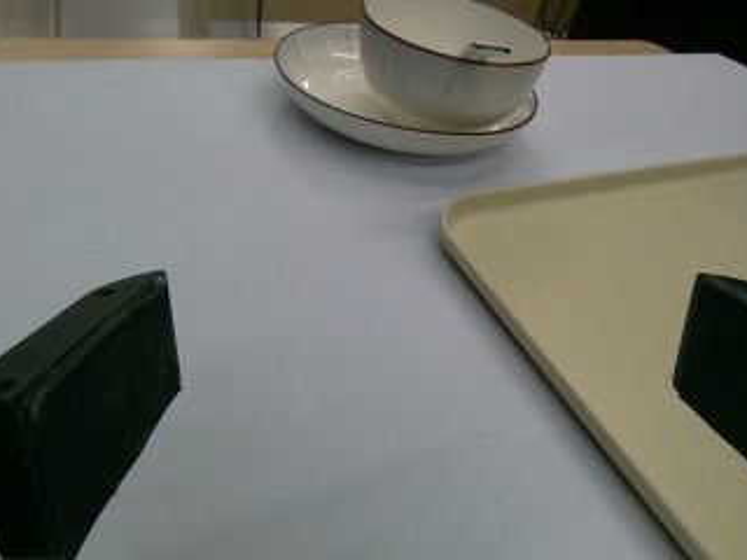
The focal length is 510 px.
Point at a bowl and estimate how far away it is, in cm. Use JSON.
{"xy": [451, 61], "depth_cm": 26.2}
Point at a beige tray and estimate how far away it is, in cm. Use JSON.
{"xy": [582, 253], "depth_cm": 27.2}
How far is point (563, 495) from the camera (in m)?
0.173
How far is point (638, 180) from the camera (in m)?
0.331
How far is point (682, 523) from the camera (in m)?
0.161
